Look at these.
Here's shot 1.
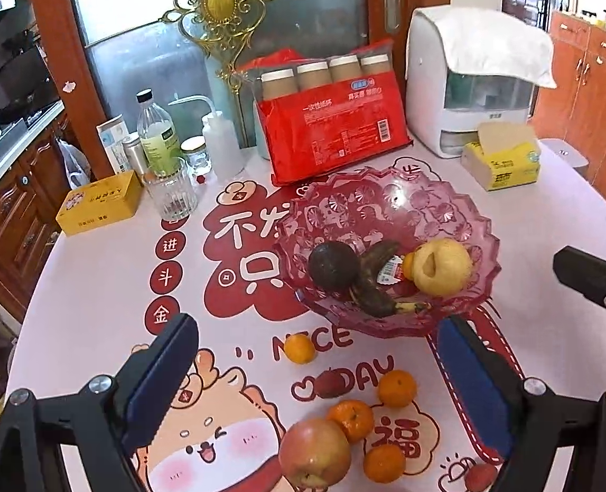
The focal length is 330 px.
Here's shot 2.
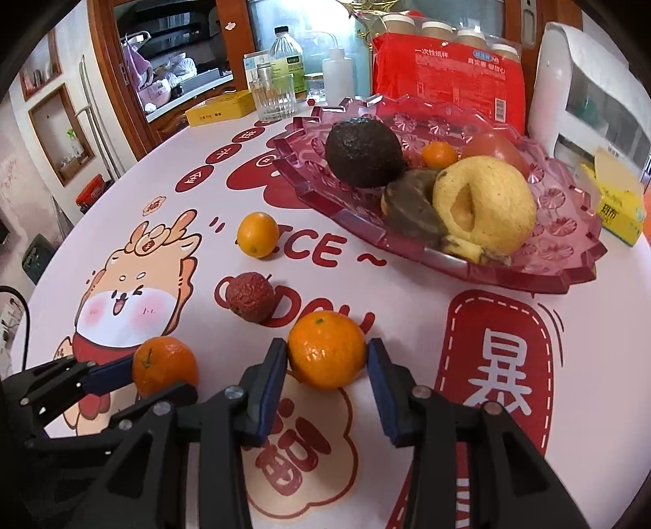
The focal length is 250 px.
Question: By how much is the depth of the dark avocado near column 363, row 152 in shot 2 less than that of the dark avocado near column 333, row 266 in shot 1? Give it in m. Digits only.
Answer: 0.197

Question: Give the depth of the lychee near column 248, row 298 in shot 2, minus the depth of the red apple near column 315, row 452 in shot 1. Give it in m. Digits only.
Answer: -0.085

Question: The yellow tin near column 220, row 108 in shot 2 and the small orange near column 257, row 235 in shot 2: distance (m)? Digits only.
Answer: 0.471

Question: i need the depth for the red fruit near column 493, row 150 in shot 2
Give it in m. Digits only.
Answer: 0.159

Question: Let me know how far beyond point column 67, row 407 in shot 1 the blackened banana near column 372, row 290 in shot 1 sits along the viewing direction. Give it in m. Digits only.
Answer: 0.293

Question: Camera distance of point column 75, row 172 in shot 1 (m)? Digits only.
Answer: 1.477

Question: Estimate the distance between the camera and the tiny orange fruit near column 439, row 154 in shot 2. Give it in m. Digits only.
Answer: 0.201

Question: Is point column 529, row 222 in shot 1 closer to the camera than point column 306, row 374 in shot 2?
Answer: no

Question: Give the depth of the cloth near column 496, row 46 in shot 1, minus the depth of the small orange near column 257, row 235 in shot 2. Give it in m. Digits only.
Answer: 0.241

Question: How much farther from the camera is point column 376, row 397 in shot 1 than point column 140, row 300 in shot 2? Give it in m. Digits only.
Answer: 0.135

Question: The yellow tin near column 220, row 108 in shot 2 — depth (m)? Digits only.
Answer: 0.419

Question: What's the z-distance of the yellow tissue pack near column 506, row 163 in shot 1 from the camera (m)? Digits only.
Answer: 0.481

